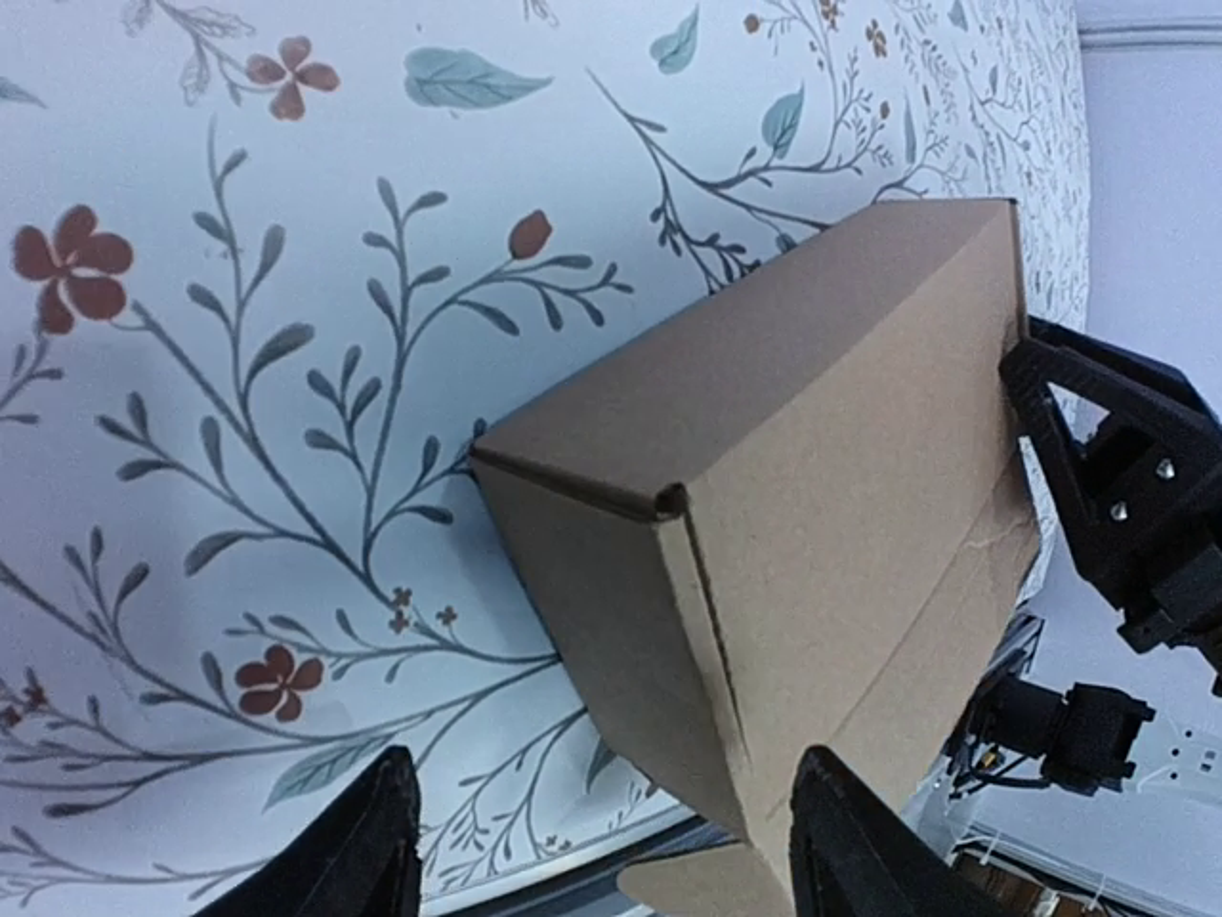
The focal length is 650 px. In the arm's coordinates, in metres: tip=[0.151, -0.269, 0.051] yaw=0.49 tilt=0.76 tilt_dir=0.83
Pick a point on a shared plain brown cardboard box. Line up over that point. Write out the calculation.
Shared plain brown cardboard box: pixel (766, 520)
Where the gripper would land: (457, 670)
Offset right in the picture ≈ 0.031 m
Offset up in the picture ≈ 0.038 m
Picture right, in the arm's axes = (cos(yaw), sin(yaw)) = (cos(0.49), sin(0.49)) = (0.882, 0.471)
Picture up, in the arm's axes = (-sin(yaw), cos(yaw)) = (-0.471, 0.882)
Move = offset right * picture right + offset up * picture up = 0.031 * (0.882, 0.471) + 0.038 * (-0.471, 0.882) = (0.009, 0.048) m
Target = tip + move = (0.151, -0.269) + (0.009, 0.048) = (0.160, -0.221) m
Distance to move = sqrt(0.009^2 + 0.048^2) = 0.049 m
Lined up to begin with (within 0.02 m)? 0.049 >= 0.02, so no
